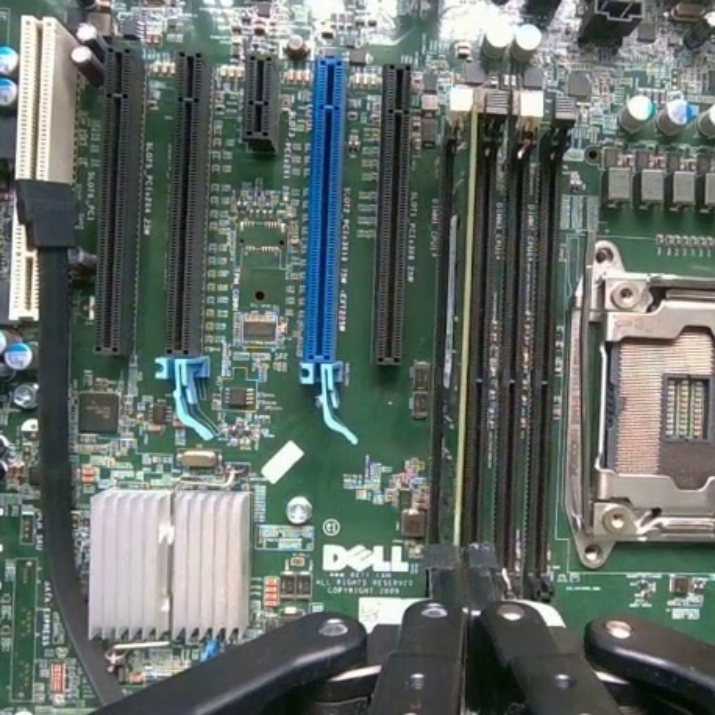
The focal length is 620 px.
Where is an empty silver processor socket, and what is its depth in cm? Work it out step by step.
Location: (684, 403)
Edges: (679, 542), (684, 275)
Apparent size = √((684 − 679)² + (542 − 275)²) = 267 px
Real size ≈ 8.5 cm
Distance = focal length × real size ÷ apparent size = 620 × 8.5 ÷ 267 = 19.7 cm
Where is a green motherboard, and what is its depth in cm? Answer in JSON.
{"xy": [281, 200], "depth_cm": 19.0}
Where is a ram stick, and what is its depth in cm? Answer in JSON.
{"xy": [472, 325], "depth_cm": 19.1}
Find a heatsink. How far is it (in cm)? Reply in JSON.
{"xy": [167, 561], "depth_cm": 18.0}
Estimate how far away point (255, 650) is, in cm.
9.2
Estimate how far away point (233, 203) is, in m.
0.189
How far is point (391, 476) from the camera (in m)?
0.192
